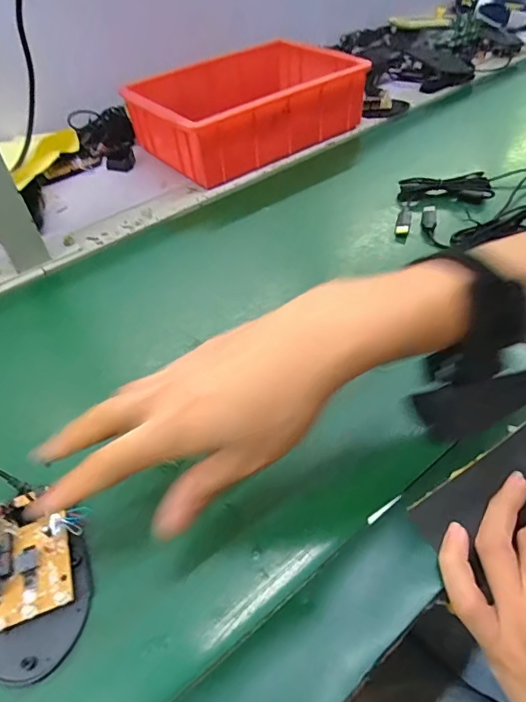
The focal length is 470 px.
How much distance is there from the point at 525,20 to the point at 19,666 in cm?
119.9

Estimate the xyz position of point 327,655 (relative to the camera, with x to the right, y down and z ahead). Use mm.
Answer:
(34, 160, 246)

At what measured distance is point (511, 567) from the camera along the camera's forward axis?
10.08 inches

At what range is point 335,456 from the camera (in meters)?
0.314

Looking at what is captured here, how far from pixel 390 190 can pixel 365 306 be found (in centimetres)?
38.7

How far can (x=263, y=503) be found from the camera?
12.02 inches

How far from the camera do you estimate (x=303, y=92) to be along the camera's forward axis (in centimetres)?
57.5

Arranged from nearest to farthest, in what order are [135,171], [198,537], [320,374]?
1. [320,374]
2. [198,537]
3. [135,171]

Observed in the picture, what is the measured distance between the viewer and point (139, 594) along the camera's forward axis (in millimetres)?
275

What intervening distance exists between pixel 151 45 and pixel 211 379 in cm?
188.8

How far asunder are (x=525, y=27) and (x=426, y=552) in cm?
103.9

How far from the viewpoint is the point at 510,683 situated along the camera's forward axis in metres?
0.247

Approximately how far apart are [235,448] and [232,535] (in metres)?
0.092

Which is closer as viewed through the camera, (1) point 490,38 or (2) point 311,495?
(2) point 311,495

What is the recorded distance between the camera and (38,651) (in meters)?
0.253

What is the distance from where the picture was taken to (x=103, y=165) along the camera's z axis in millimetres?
647

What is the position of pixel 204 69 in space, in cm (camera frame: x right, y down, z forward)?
(-8.3, -39.9, 66.5)

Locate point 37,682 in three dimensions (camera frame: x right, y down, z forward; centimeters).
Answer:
(-11.9, 17.5, 24.7)

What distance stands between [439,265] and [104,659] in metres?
0.276

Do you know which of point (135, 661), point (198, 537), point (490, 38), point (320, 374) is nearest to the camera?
point (320, 374)

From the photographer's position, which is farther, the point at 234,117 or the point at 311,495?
the point at 234,117

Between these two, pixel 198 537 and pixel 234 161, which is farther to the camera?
pixel 234 161

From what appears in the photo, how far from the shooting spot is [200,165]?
1.850 ft
